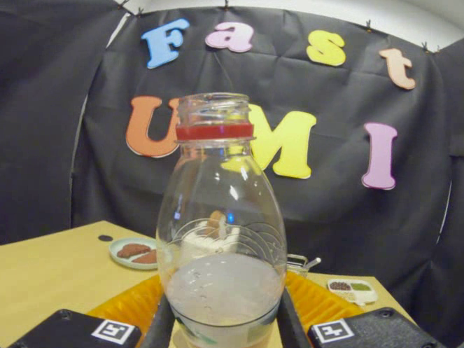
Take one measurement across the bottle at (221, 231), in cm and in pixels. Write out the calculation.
Physical size ≈ 5.7 cm
Opposite edges: (156, 234), (283, 229)
Size in pixels = √((283 - 156)² + (234 - 229)²) = 127 px
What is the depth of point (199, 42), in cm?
94.7
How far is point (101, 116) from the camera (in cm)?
98.5
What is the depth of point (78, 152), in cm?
100.8
